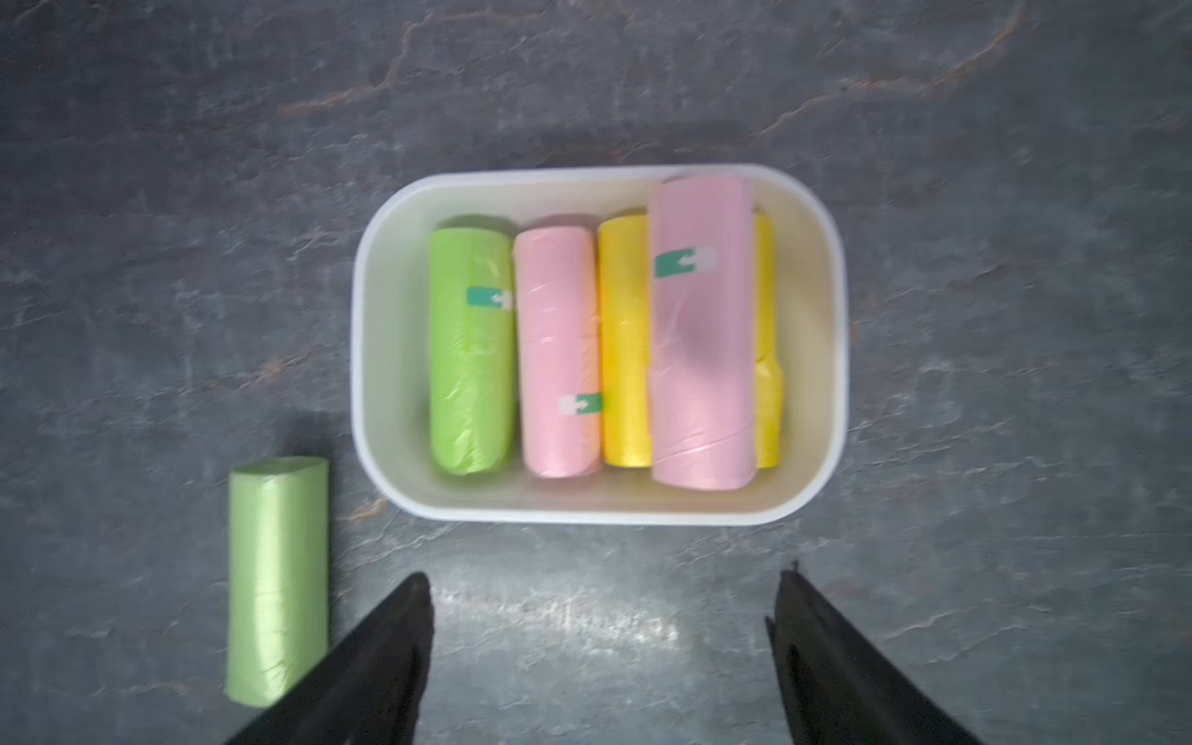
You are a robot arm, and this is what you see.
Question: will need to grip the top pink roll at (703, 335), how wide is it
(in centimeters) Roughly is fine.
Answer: 5cm.

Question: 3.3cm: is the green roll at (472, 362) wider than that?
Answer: Yes.

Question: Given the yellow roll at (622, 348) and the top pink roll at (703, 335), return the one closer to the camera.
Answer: The top pink roll.

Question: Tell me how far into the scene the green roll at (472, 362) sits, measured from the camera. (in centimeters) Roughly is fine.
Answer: 23cm.

